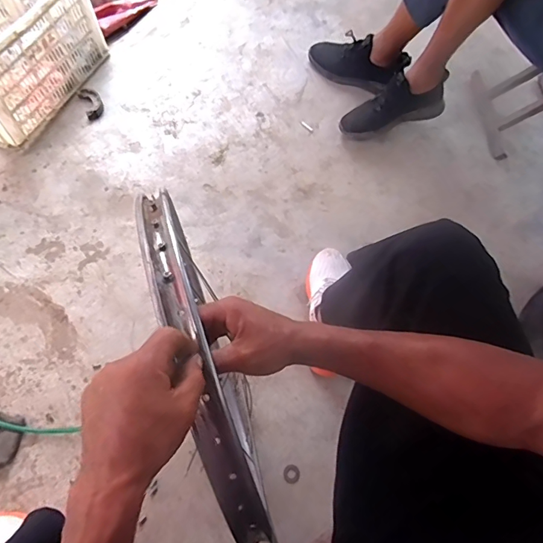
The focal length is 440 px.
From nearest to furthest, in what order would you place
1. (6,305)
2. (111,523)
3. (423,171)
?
(111,523), (6,305), (423,171)

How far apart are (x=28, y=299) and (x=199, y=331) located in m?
0.693

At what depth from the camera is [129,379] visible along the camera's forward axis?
0.333 meters

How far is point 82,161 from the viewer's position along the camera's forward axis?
1078mm

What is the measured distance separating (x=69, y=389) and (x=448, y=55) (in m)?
1.089

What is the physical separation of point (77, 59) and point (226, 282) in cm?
74.1

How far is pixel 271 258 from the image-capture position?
1.001 m

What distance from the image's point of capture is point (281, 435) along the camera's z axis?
2.845 feet

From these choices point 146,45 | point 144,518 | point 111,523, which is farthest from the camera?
point 146,45

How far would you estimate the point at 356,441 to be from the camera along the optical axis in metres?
0.542

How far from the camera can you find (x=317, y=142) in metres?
1.140

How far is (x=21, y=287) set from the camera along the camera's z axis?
950mm

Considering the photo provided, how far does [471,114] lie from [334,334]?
1.031m

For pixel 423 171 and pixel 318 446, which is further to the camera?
pixel 423 171

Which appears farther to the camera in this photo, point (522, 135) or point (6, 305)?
point (522, 135)

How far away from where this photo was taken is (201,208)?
104.8 centimetres

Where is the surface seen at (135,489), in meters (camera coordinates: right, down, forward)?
(-0.098, 0.157, 0.321)

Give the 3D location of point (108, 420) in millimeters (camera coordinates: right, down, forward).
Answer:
(-120, 110, 328)

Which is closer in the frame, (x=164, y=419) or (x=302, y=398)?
(x=164, y=419)

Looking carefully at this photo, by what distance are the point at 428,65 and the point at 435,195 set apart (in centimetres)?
30.7

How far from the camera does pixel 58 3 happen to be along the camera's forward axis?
105.4cm

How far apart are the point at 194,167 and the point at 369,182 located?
0.443m

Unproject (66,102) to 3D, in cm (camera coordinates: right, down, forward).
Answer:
(-54.2, -44.7, 114.4)
